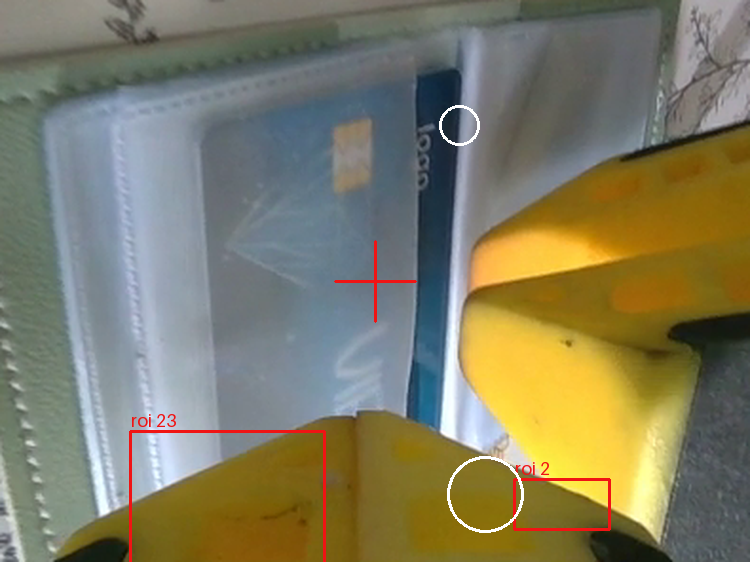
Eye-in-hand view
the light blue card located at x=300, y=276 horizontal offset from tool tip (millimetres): 9 left
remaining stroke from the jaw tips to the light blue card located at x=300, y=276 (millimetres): 30
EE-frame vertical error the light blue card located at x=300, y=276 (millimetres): 7 up
